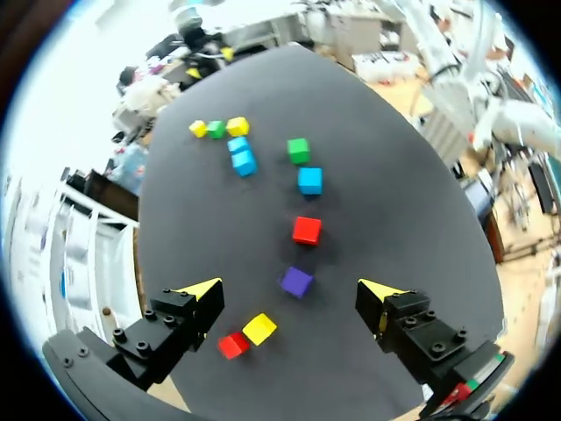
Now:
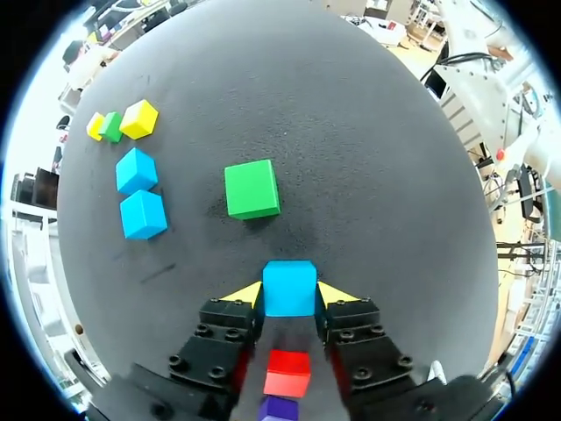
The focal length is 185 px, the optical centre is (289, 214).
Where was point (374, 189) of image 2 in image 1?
[353, 152]
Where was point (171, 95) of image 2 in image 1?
[254, 117]
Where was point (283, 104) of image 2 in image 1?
[312, 123]
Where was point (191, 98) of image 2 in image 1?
[267, 120]
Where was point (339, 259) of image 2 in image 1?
[337, 178]
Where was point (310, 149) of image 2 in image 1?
[324, 139]
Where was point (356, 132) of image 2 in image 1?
[345, 132]
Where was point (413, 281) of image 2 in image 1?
[381, 192]
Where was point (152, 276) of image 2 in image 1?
[242, 193]
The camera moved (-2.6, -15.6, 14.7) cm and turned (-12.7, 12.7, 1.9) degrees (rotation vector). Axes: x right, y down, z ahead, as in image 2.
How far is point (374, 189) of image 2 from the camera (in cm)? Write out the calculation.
Same point in image 1: (353, 152)
Lens distortion: too large to triangulate
Depth ≈ 13.5 cm
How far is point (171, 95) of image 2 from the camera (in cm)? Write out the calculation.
Same point in image 1: (254, 117)
Lens distortion: too large to triangulate
Depth ≈ 15.1 cm
